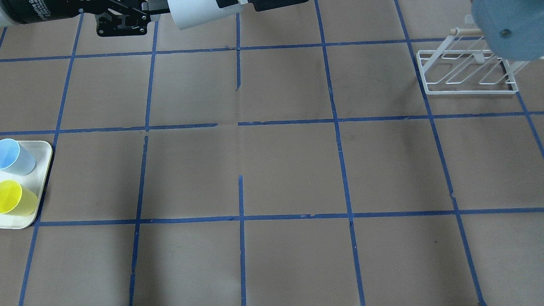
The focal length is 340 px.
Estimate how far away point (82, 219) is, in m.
0.802
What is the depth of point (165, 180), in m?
0.832
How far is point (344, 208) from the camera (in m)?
0.779
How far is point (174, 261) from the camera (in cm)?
75.2
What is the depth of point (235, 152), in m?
0.855
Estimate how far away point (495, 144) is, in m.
0.830
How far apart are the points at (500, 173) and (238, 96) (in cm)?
64.8
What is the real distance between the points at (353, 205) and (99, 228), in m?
0.589
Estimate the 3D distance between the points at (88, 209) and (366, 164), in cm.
67.2
